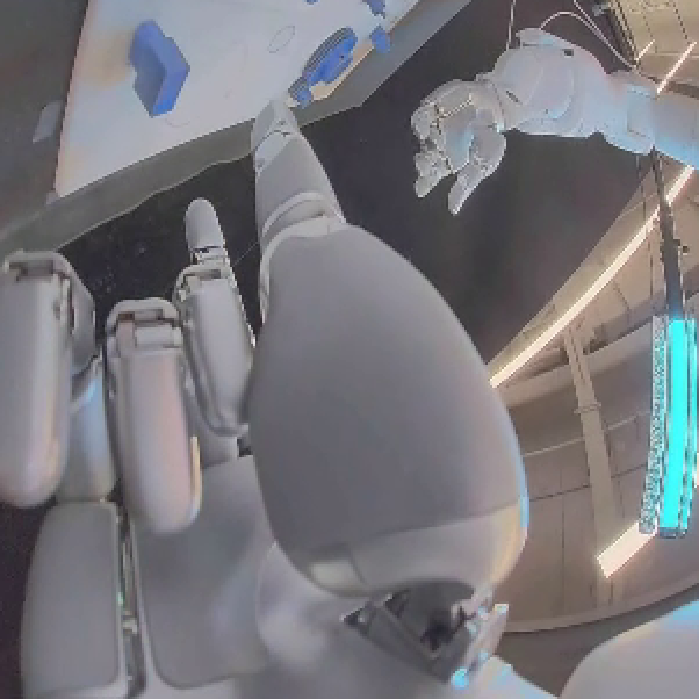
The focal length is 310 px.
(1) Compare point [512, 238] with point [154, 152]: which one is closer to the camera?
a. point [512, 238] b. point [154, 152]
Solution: b
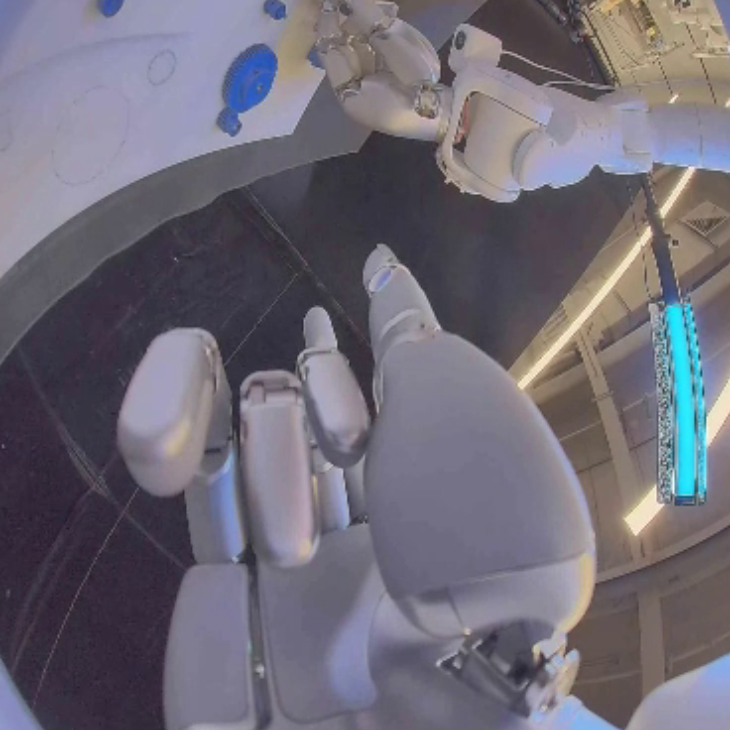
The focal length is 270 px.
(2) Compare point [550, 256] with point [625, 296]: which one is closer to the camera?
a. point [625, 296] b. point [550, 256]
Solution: b
